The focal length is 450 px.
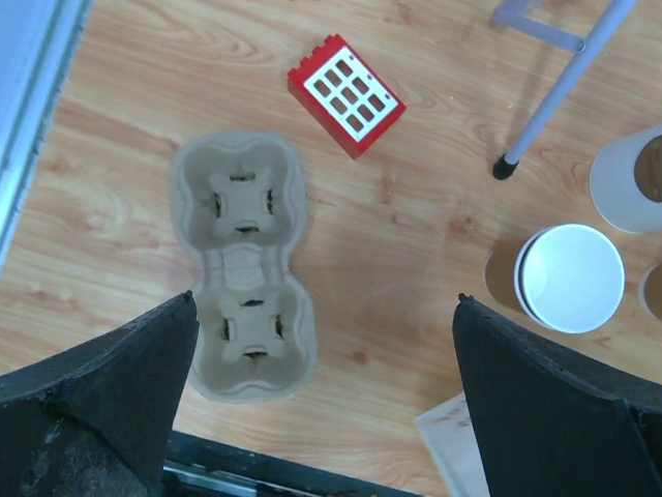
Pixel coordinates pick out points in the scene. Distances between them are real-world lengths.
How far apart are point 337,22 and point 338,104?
10.1 centimetres

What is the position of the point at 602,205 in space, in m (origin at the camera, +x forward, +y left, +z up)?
(0.468, -0.285, 0.045)

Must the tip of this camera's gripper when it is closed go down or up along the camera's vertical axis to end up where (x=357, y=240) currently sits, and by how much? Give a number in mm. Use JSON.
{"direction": "up", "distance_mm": 27}

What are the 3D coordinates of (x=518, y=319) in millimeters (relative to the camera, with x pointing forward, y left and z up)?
(464, -195, -74)

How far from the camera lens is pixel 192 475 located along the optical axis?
1.382 ft

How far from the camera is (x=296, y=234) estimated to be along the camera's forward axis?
0.35 meters

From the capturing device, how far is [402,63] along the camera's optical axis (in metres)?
0.46

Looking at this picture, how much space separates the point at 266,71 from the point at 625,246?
1.381ft

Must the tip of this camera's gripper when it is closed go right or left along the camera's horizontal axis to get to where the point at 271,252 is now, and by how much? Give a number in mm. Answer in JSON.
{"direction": "left", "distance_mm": 46}

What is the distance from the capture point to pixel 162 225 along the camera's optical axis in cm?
42.4

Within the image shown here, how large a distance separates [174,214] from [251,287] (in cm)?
8.3

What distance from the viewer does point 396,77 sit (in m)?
0.46

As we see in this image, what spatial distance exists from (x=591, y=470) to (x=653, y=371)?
1.704ft

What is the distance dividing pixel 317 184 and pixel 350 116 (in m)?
0.07

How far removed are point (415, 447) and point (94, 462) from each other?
0.42 metres

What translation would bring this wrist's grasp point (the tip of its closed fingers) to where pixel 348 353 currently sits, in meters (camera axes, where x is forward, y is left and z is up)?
(0.292, -0.019, -0.085)

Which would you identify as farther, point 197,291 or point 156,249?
point 156,249

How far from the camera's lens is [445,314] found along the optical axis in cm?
45.5

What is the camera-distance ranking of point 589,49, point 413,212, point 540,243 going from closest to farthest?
point 589,49
point 540,243
point 413,212

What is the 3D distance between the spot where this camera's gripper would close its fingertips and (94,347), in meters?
0.07

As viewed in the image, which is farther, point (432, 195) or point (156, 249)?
point (432, 195)

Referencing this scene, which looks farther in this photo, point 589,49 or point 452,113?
point 452,113

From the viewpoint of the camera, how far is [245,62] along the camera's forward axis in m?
0.44

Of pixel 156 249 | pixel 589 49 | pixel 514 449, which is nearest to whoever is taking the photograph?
pixel 514 449

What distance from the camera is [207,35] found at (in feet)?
1.43

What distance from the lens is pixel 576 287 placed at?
0.39 m

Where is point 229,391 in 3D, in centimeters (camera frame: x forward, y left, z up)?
(34.9, 8.0, -11.2)
